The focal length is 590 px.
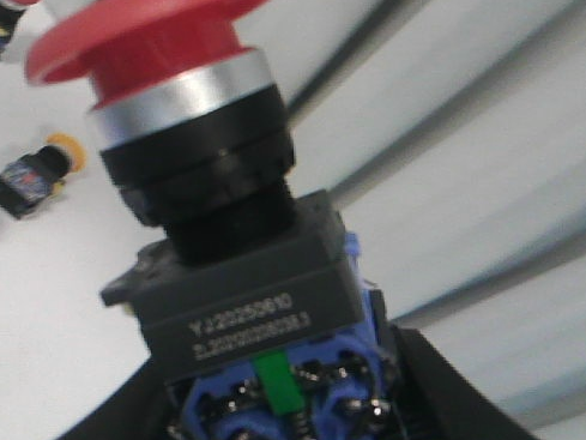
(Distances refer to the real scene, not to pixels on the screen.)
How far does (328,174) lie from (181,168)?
0.433 m

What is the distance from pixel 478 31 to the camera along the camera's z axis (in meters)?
0.408

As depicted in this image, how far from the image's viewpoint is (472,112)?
45.3 cm

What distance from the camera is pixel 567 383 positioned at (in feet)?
1.591

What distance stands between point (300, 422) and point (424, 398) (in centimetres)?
1.9

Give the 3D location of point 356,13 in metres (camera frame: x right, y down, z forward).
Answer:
(0.049, -0.158, 0.458)

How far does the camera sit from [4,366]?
41.1 centimetres

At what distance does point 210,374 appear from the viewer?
0.283ft

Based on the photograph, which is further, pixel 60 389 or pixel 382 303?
pixel 60 389

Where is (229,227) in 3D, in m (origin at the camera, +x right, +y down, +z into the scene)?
(-0.009, 0.001, 0.084)

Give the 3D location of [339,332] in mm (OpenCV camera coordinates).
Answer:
(7, 16, 86)

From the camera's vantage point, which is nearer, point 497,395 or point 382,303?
point 382,303

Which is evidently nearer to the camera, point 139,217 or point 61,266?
point 139,217

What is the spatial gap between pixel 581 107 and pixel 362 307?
35.2 cm

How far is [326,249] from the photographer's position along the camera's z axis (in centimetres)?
8.2

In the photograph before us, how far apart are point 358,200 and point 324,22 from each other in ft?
0.482

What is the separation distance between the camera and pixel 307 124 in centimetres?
49.8

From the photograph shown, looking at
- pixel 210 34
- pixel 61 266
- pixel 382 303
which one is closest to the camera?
pixel 210 34

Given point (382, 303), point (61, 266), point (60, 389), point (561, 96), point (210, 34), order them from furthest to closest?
point (61, 266) → point (60, 389) → point (561, 96) → point (382, 303) → point (210, 34)

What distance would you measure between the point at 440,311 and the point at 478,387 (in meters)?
0.072

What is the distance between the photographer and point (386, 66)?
440 mm

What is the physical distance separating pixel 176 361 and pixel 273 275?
0.063 feet

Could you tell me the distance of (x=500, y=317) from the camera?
18.02 inches
